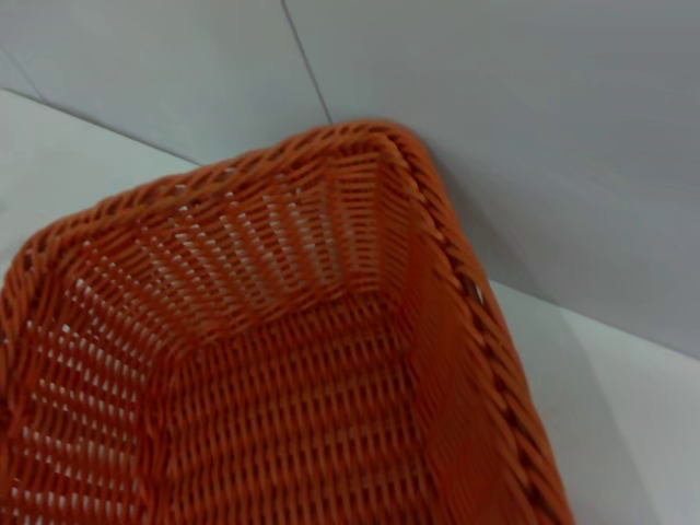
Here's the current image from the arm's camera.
estimated 3D distance, point 121,333 to point 261,56: 164 millimeters
depth reading for point 213,319: 378 millimeters
point 643,468 depth value: 285 millimeters
point 103,55 depth estimate: 446 millimeters
point 613,126 vs point 221,306 farther: point 221,306
